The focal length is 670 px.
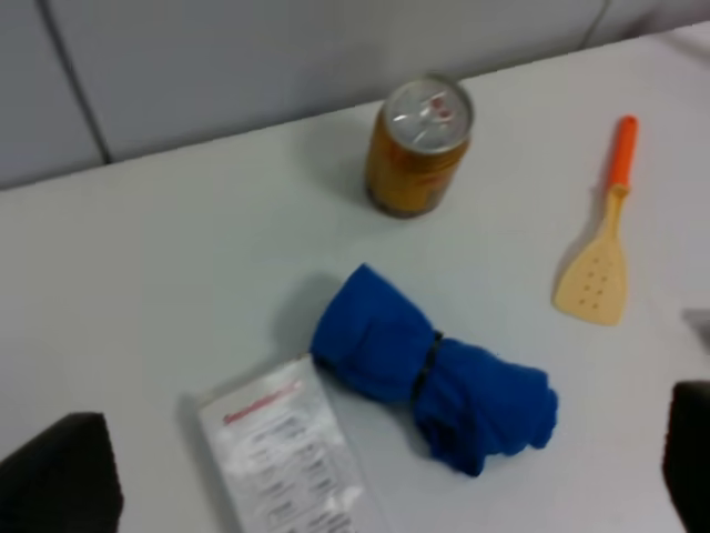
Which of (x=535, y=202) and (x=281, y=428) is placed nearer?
(x=281, y=428)

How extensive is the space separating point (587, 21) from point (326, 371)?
353 mm

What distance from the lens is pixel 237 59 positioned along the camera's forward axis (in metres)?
0.42

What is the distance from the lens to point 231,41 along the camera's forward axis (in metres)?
0.41

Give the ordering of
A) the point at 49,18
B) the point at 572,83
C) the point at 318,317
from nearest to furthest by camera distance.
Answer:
the point at 49,18 → the point at 318,317 → the point at 572,83

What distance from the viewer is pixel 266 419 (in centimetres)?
38.2

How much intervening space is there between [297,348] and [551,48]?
33.2 cm

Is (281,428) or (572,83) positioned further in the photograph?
(572,83)

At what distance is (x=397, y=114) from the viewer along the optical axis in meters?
0.40

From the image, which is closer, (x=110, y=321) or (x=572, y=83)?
(x=110, y=321)

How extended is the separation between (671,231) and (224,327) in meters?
0.34

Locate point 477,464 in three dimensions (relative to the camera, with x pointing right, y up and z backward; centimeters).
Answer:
(6.9, -11.5, -40.0)

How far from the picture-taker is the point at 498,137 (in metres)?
0.52

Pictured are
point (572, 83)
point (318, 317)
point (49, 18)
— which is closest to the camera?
point (49, 18)

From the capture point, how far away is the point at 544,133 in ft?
1.73

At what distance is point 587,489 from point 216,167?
323mm

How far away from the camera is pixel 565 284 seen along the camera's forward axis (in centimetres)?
47.8

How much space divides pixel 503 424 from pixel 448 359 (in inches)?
1.87

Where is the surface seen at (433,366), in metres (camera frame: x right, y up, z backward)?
(0.041, -0.055, -0.386)

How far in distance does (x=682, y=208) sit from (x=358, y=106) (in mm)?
262

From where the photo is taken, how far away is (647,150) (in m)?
0.54

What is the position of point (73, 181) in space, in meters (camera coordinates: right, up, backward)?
(-0.190, 0.059, -0.448)

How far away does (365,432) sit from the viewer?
0.42m
